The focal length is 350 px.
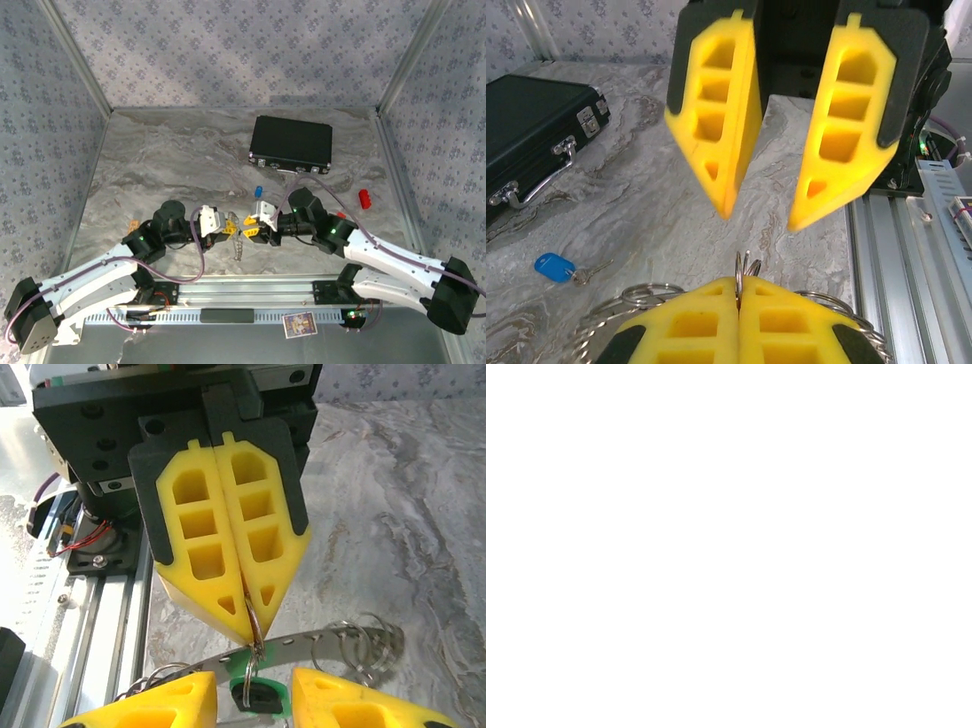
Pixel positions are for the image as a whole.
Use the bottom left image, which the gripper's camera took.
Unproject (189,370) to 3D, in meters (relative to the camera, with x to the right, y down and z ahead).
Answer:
(-0.018, -0.060, 0.120)

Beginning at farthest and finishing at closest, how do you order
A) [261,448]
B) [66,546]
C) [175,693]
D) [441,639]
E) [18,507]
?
[18,507] → [66,546] → [441,639] → [261,448] → [175,693]

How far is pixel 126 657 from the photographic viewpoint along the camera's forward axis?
0.298 m

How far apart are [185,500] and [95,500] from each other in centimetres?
29.7

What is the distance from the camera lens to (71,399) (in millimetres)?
107

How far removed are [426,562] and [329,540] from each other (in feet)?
0.347

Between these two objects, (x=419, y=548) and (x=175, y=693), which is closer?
(x=175, y=693)

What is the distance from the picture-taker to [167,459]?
10.7 centimetres

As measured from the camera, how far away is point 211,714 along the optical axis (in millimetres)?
83

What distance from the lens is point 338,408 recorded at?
24.01 inches

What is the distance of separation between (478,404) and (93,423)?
0.731 meters

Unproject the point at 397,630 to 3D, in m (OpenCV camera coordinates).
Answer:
(0.142, 0.078, 0.312)

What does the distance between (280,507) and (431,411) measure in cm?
63.0

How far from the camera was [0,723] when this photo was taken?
0.262 meters

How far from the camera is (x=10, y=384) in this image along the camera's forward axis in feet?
1.919

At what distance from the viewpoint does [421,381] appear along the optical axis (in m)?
0.655

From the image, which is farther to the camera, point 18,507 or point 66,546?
point 18,507
